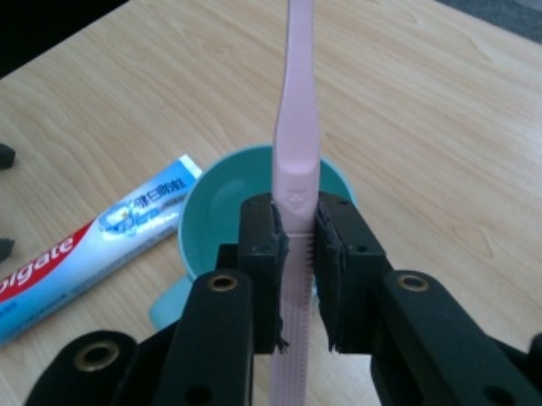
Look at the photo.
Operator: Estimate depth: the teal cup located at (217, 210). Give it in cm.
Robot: about 21.1 centimeters
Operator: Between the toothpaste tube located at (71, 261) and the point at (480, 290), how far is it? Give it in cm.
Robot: about 28.0 centimeters
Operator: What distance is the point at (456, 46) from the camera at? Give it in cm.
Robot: about 35.8 centimeters
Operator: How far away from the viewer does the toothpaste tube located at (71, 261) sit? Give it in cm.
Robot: about 25.3 centimeters
